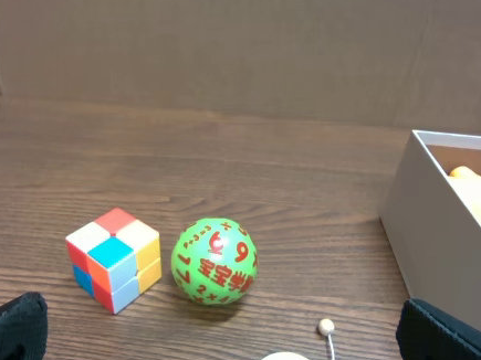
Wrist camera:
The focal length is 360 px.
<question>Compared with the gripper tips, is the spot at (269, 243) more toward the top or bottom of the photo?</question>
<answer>top</answer>
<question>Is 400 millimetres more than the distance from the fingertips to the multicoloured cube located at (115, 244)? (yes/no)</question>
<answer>yes</answer>
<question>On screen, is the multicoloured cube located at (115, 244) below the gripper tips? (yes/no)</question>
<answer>no</answer>
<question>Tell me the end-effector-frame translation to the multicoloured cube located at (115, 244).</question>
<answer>left by 80 millimetres, down by 82 millimetres, forward by 144 millimetres</answer>
